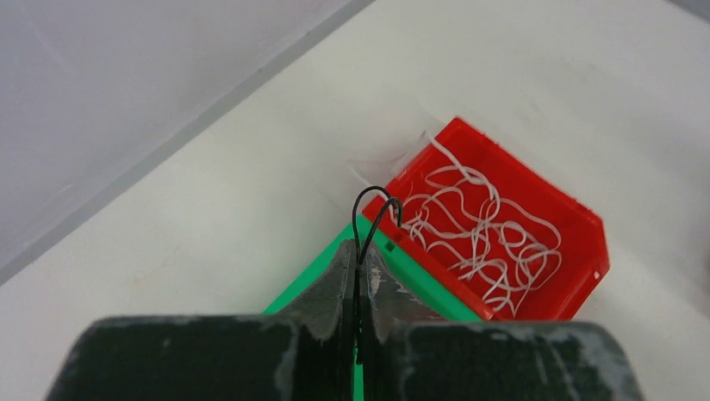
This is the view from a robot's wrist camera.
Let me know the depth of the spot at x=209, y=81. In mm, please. 406 mm.
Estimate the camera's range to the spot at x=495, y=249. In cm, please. 33.1 cm.
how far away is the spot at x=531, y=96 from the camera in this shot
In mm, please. 407 mm.
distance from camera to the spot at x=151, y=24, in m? 0.319 m.
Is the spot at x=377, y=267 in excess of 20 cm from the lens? Nope.
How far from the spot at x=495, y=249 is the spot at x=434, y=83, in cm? 20.1 cm.
